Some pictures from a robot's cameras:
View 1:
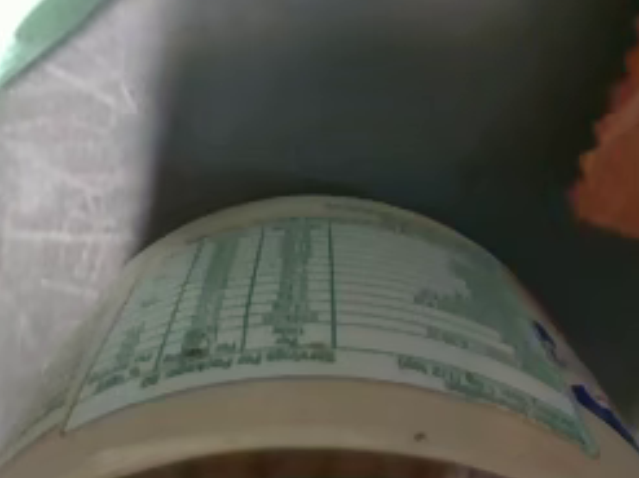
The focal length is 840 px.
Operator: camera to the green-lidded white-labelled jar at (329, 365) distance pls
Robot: I'd say 6.8 cm.
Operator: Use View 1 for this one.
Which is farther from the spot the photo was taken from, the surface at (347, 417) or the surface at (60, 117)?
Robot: The farther one is the surface at (60, 117).
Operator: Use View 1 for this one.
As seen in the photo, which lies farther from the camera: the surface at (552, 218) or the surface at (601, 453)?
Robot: I'd go with the surface at (552, 218).
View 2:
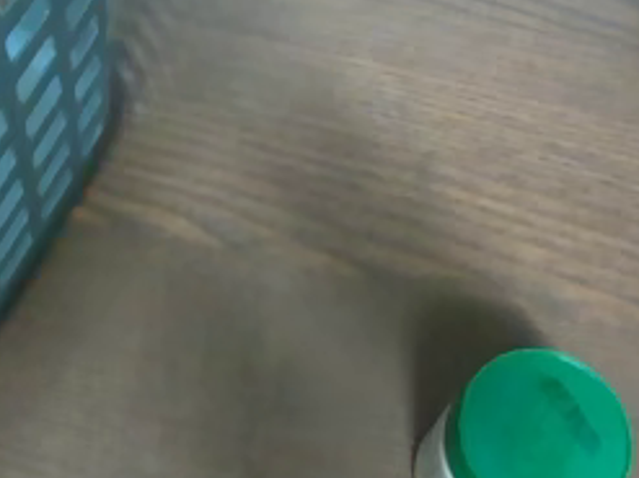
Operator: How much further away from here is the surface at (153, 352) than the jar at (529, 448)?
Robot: 9.0 cm farther.
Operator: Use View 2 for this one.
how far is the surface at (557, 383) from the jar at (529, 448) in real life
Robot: About 2.9 cm, straight-line.
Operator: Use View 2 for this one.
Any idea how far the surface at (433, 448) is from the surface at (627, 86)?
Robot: That's roughly 27.6 cm.
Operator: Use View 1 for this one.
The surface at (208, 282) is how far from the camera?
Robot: Its depth is about 8.4 cm.
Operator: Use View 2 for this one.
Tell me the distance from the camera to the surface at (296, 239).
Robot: The surface at (296, 239) sits about 43.6 cm away.
